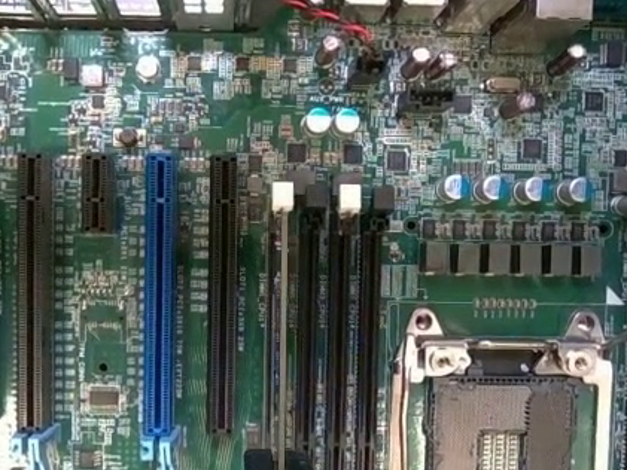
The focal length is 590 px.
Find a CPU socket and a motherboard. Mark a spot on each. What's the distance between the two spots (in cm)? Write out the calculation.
CPU socket: at (501, 446), depth ~ 19.8 cm
Motherboard: at (116, 374), depth ~ 19.7 cm
Difference in the image plane ~ 13.3 cm
Depth difference = 19.8 - 19.7 = 0.1 cm
Total distance = sqrt(difference in the image plane**2 + depth difference**2) = sqrt(13.3**2 + 0.1**2) = 13.3 cm
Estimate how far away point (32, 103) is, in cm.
19.3
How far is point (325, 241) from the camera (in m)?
0.19
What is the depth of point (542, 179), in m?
0.20
